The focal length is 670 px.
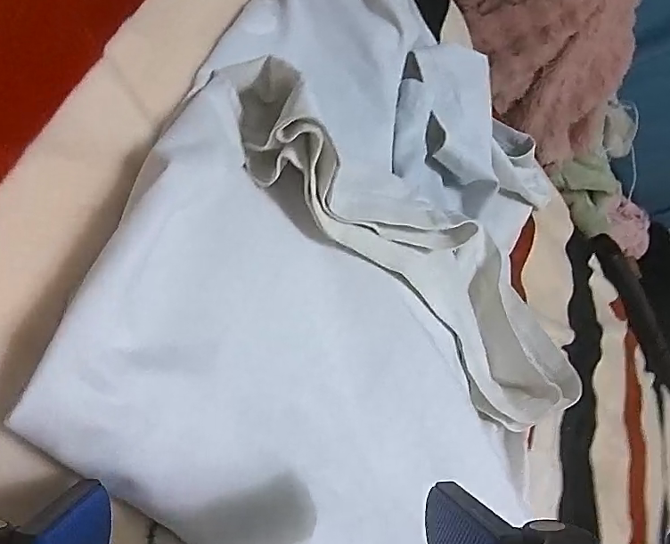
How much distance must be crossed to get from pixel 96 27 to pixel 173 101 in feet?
0.14

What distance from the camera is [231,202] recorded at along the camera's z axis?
236mm

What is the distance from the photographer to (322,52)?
316 mm

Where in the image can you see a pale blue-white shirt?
(265,320)

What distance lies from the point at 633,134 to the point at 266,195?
1.73 metres

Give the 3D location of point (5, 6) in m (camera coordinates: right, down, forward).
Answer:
(-0.104, -0.090, 0.187)

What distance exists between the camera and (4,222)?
0.529 ft

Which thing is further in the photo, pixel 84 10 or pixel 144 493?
pixel 84 10

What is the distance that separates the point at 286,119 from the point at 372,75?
4.16 inches

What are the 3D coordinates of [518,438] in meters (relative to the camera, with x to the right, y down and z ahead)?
(0.118, 0.103, 0.404)

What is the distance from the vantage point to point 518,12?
1.03m

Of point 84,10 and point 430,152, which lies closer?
point 84,10

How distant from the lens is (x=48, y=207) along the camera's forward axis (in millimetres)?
176

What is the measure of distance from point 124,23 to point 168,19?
26 mm

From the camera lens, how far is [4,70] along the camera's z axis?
17.9 centimetres

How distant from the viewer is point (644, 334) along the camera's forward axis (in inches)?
54.09

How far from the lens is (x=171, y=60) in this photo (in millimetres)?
247

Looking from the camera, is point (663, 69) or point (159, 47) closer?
point (159, 47)
